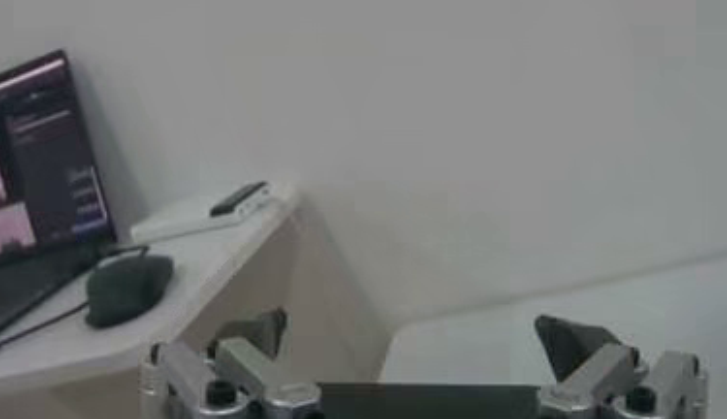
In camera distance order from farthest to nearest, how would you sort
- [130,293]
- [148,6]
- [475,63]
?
[148,6], [475,63], [130,293]

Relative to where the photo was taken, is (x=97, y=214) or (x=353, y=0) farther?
(x=97, y=214)

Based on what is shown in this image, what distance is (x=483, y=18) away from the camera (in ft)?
2.199

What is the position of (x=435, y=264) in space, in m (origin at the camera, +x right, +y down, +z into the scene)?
(0.087, 0.066, 0.777)

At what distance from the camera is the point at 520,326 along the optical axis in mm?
709

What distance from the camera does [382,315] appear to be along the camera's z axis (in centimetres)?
81.6

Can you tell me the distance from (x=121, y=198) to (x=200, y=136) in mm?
153

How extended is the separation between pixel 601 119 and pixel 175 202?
21.13 inches

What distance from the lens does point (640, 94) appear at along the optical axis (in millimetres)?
655

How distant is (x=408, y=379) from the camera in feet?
2.289

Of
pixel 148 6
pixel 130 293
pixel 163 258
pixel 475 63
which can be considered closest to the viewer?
pixel 130 293

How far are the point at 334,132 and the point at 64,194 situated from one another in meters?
0.371

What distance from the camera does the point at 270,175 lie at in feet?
2.606

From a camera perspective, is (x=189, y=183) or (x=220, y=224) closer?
(x=220, y=224)

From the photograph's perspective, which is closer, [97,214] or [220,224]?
[220,224]

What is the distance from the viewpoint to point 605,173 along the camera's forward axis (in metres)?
0.691

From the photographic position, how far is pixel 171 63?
782mm

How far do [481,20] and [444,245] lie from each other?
0.868ft

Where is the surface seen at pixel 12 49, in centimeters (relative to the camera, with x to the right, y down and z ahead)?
(-45.8, -20.9, 83.4)

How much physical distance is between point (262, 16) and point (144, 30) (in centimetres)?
15.7

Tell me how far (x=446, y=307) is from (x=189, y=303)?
13.86 inches

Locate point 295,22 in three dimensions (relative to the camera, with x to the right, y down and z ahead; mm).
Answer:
(-78, -215, 726)

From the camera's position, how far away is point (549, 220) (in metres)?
0.723
